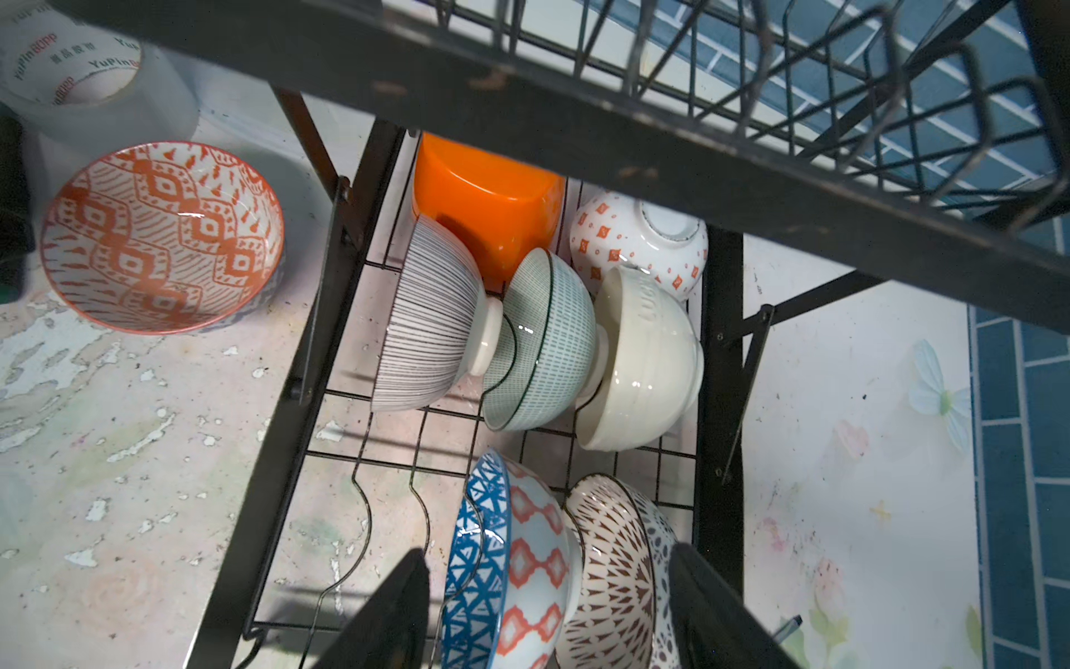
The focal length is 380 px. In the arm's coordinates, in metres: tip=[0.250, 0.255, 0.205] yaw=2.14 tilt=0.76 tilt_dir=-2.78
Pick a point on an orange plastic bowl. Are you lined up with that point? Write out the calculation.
Orange plastic bowl: pixel (496, 200)
Going straight down, the gripper lands at: (506, 520)
Offset right in the image ~ -0.009 m
Offset up in the image ~ 0.165 m
Image right, in the arm's axes = (cos(yaw), sin(yaw)) = (cos(2.14), sin(2.14)) = (-0.539, 0.842)
Image up, in the arm's axes = (-sin(yaw), cos(yaw)) = (-0.842, -0.539)
Move = offset right * image right + offset up * image up = -0.009 * (-0.539, 0.842) + 0.165 * (-0.842, -0.539) = (-0.134, -0.097) m
Goal = tip + move = (0.250, 0.255) + (-0.134, -0.097) = (0.116, 0.158) m
Distance to move = sqrt((-0.134)**2 + (-0.097)**2) = 0.165 m
Lined up (within 0.02 m)? 0.165 >= 0.02, so no
